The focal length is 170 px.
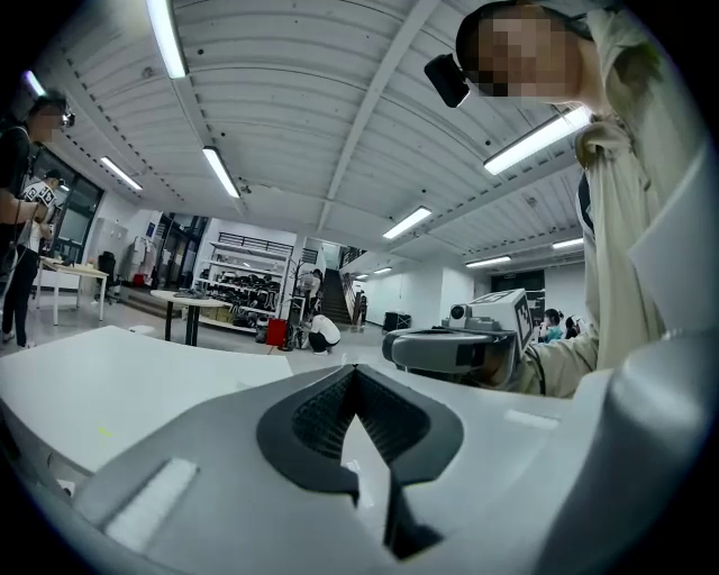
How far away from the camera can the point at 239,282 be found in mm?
3086

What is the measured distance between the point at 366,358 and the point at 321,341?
971mm

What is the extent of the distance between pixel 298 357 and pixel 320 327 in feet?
2.171

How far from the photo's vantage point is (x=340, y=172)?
79.86 inches

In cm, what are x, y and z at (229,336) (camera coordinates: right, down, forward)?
(-245.7, 98.7, 269.5)

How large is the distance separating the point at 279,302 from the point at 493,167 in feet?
13.182

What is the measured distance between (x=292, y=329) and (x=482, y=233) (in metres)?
4.496

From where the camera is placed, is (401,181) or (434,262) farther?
(434,262)

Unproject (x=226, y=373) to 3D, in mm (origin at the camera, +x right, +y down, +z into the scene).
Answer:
(-425, 285, 424)

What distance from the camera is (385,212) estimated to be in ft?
10.201

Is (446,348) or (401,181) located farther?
(401,181)

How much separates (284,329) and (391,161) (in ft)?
10.596

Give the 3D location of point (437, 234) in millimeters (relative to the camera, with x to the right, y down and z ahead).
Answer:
(1801, -1160, 3587)

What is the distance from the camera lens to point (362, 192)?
2.590 metres

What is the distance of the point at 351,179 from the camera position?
7.541ft

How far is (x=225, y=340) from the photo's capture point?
243.5 centimetres

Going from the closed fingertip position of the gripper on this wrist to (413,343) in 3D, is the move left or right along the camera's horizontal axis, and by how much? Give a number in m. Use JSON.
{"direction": "right", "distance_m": 0.044}

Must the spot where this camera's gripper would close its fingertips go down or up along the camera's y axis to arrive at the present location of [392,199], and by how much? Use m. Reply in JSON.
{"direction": "up", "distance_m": 1.496}

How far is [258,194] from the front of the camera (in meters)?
2.827

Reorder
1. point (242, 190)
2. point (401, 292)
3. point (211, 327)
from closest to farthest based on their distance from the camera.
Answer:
point (242, 190)
point (211, 327)
point (401, 292)

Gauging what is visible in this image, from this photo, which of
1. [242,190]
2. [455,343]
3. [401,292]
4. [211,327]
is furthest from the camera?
[401,292]

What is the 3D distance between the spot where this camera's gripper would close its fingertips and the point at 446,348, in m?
0.084

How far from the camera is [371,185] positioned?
2.394m

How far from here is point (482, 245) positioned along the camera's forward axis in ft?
12.146

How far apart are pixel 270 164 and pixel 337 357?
3.411 m

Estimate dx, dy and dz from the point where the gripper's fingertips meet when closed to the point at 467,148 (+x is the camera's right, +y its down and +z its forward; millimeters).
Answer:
(1224, -1593, 1296)
